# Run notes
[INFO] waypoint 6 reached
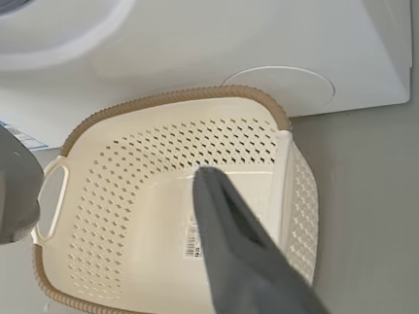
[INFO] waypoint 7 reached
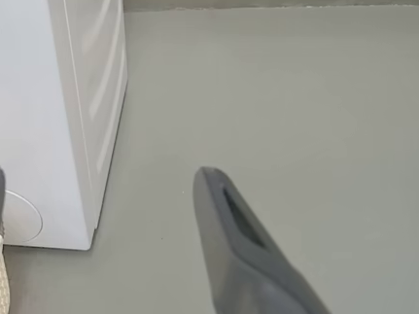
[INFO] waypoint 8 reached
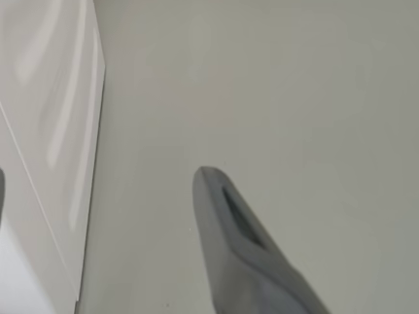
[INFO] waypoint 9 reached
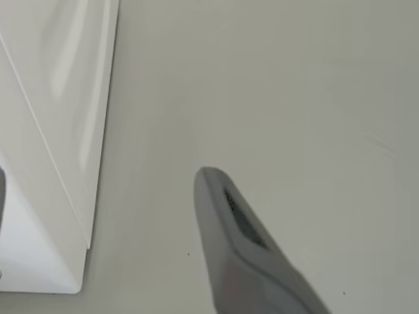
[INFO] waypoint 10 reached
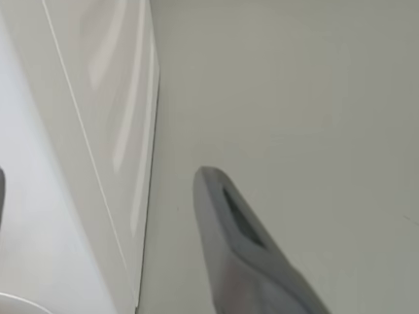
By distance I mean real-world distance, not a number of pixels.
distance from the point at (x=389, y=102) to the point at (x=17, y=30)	567 millimetres
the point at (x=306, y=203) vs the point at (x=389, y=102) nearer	The point at (x=306, y=203)
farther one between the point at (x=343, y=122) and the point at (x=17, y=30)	The point at (x=343, y=122)
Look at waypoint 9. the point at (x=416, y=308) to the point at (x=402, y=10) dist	350 millimetres
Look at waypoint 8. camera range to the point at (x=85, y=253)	525 millimetres
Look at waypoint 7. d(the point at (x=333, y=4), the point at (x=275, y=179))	596 millimetres
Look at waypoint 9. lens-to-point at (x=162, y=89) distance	552 millimetres
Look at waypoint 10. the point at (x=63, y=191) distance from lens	275 millimetres
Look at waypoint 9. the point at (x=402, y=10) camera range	613 millimetres
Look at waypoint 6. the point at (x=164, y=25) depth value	433 millimetres
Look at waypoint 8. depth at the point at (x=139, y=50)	747 millimetres
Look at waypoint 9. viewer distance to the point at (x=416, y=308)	423 millimetres
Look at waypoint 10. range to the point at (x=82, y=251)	324 millimetres
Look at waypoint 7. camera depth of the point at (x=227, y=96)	895 millimetres
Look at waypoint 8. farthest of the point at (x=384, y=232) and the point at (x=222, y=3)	The point at (x=222, y=3)
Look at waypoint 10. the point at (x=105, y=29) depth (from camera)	375 millimetres
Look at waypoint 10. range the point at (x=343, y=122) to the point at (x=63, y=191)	463 millimetres
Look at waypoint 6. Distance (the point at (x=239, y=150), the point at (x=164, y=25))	195 millimetres
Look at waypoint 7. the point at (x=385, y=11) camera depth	1139 millimetres
